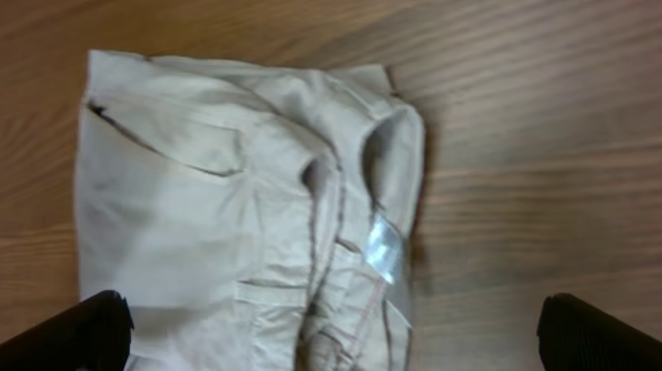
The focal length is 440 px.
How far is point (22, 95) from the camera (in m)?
0.454
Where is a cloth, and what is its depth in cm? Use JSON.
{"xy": [335, 104], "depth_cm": 26.4}
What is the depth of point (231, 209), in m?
0.309
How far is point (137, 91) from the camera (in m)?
0.316
